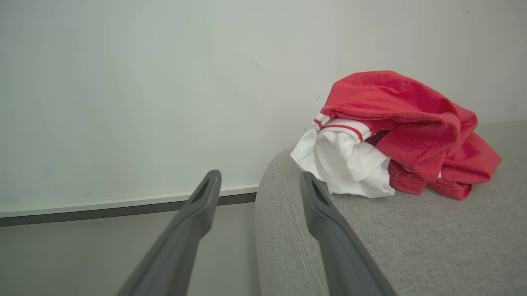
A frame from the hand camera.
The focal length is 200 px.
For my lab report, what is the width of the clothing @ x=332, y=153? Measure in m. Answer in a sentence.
The width across the clothing @ x=332, y=153 works out to 0.06 metres.
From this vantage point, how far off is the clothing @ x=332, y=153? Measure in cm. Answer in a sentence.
The clothing @ x=332, y=153 sits 22 centimetres from the camera.
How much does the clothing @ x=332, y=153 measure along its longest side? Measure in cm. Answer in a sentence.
End to end, the clothing @ x=332, y=153 spans about 11 centimetres.
